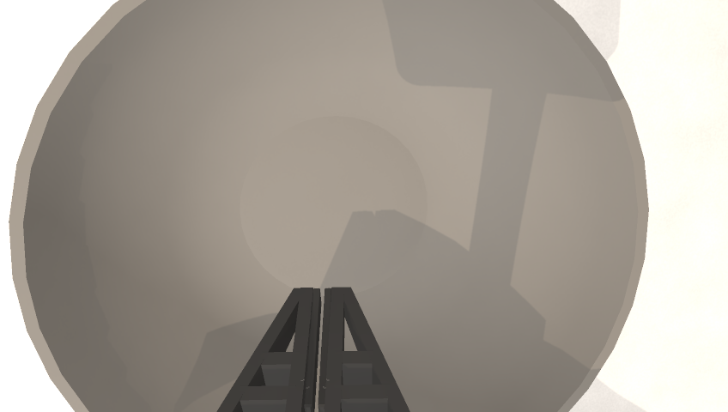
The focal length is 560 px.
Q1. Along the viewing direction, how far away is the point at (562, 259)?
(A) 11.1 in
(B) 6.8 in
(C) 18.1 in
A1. B

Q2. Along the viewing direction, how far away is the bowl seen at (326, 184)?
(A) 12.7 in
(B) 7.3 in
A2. B

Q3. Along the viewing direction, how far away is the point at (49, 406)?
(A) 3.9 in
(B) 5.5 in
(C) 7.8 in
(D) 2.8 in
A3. C

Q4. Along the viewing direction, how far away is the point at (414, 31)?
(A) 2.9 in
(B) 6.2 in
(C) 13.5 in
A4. B

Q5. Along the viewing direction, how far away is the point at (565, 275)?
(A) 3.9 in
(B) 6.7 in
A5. B

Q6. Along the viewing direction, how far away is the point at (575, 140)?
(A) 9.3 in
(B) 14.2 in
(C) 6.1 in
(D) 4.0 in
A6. C

